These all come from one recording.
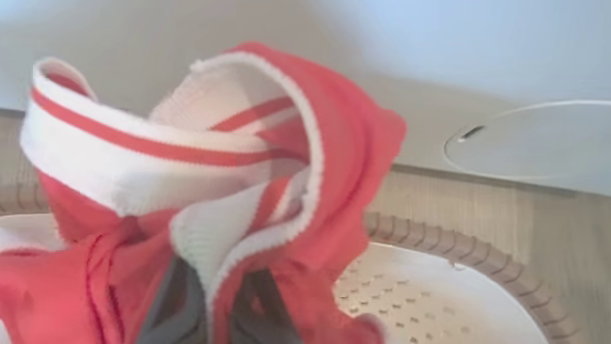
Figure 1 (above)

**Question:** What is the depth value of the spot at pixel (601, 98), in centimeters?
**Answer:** ~26.3cm.

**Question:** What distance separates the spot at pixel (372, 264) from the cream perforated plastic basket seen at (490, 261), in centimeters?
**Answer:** ~4.9cm.

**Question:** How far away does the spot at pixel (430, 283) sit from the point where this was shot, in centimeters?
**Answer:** ~22.9cm.

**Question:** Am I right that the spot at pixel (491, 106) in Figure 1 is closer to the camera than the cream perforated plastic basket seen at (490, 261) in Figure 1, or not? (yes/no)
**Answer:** No.

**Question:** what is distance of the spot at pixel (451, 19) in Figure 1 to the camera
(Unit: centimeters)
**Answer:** ~21.0cm.

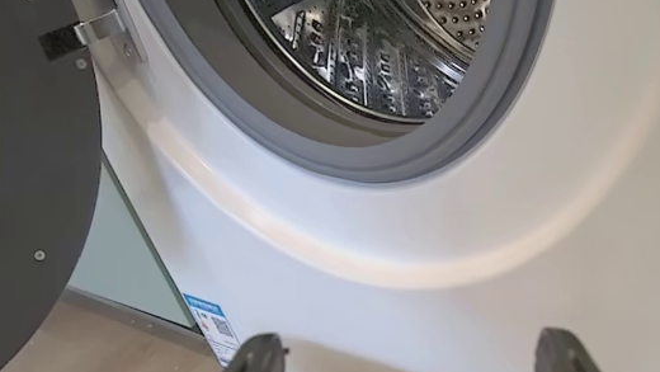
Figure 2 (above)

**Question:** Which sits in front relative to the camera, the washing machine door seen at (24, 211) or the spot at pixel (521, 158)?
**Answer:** The spot at pixel (521, 158).

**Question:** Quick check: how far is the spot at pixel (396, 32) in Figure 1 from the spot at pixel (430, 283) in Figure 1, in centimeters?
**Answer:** ~11.3cm.

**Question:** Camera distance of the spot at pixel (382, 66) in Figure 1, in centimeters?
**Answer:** ~24.3cm.

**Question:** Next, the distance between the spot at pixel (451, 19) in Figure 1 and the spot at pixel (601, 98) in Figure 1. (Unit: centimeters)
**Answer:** ~10.5cm.

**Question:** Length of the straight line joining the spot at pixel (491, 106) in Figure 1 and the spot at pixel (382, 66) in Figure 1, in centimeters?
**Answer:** ~7.0cm.

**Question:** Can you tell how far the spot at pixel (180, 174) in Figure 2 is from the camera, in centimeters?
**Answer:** ~58.2cm.

